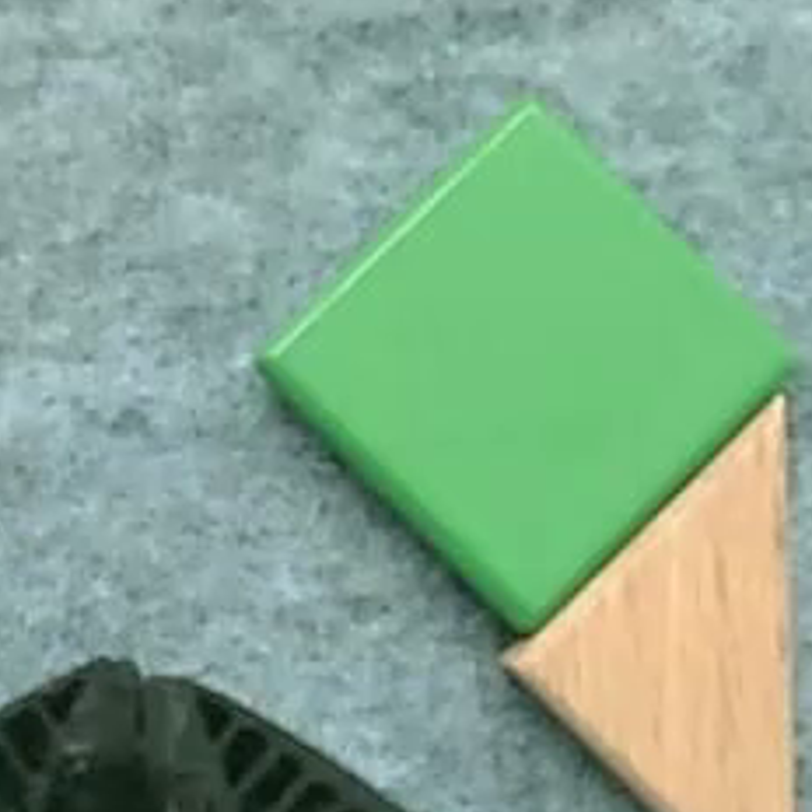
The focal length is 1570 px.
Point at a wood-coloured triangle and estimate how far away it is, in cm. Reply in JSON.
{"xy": [698, 670], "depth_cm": 13.8}
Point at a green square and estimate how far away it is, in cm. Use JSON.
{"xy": [530, 358], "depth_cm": 14.0}
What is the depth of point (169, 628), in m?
0.146
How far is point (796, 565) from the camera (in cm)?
14.7
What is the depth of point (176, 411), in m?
0.148
